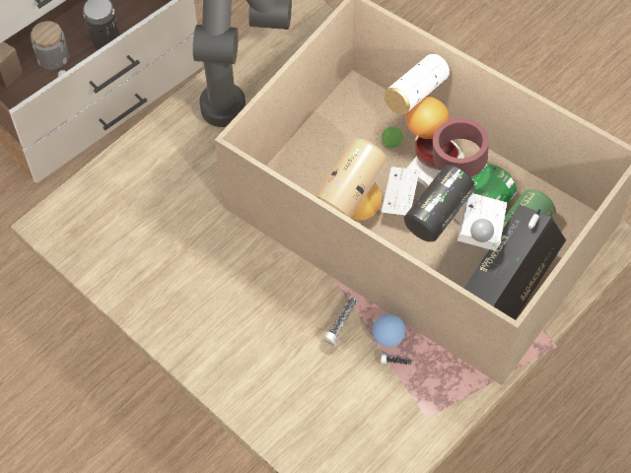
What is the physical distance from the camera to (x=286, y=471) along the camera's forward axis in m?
2.201

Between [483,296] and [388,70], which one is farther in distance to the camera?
[388,70]

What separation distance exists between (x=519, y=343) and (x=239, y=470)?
1034 millimetres

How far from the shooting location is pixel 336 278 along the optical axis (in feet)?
7.788

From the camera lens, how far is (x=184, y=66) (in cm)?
351.3

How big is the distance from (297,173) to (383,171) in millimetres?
159

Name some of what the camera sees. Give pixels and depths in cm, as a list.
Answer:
- card (400, 190): 239.8 cm
- ball (482, 230): 220.8 cm

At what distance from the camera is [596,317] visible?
319.8 cm

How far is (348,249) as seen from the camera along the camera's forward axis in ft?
7.404

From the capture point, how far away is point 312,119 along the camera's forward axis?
2549 mm

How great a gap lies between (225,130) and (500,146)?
535 mm

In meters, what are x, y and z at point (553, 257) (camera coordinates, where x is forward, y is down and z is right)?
(2.300, 0.036, 0.407)

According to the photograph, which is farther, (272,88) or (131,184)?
(131,184)

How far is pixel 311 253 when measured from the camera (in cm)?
236.4

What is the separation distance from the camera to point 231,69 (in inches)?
96.20

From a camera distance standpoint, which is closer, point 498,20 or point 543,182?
point 543,182

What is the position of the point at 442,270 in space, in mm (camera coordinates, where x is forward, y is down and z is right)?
(2383, 60, 224)

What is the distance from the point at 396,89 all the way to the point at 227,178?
13.16 inches
